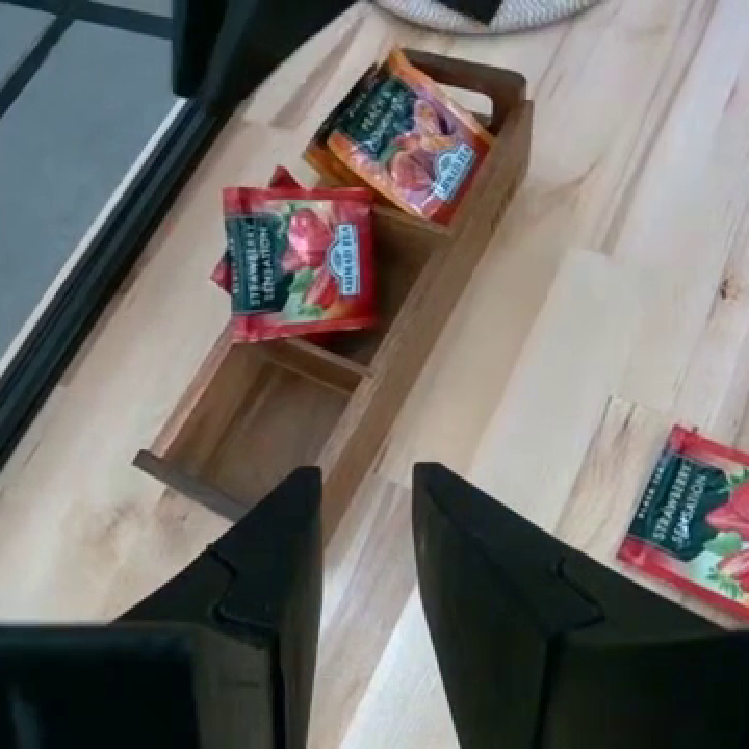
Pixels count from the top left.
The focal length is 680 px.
How much jaw opening does the red sachet at pixel column 300, row 263 require, in centimeters? A rough figure will do.
7
How far is the orange sachet at pixel column 406, row 142 from me, looking through this camera, in centimeters? A rough figure will do.
32
